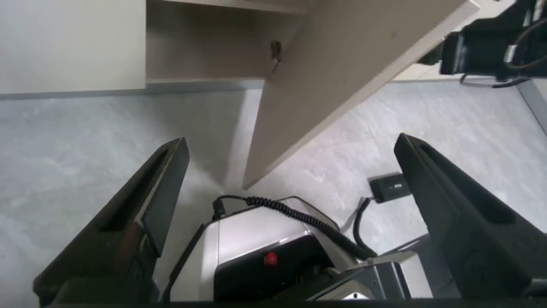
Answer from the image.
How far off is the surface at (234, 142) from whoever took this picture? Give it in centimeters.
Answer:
About 94.2 cm.
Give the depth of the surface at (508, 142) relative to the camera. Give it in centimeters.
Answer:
About 168.2 cm.
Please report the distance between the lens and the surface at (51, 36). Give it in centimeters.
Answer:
About 50.5 cm.
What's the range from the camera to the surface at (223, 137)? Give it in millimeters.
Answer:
About 933 mm.
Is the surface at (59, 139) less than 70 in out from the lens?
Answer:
Yes.
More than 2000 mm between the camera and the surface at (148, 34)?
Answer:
No.
